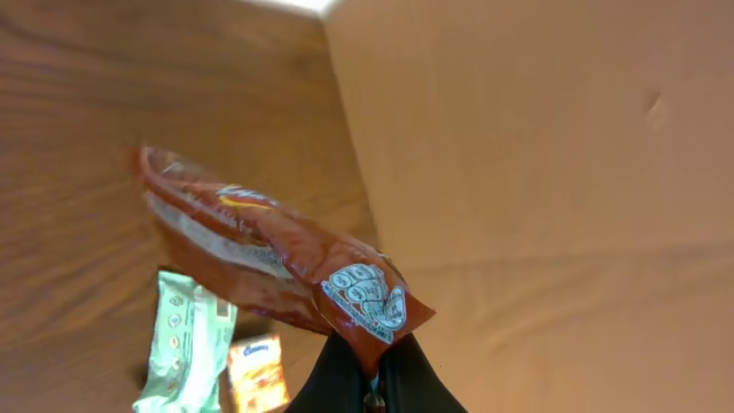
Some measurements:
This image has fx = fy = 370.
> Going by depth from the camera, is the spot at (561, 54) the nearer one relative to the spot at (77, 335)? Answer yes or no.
No
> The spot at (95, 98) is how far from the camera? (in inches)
14.0
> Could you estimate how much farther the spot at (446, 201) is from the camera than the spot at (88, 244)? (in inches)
6.3
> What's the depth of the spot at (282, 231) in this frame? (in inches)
3.8
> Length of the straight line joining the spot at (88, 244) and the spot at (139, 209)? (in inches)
2.1
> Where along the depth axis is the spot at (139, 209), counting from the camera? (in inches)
14.3
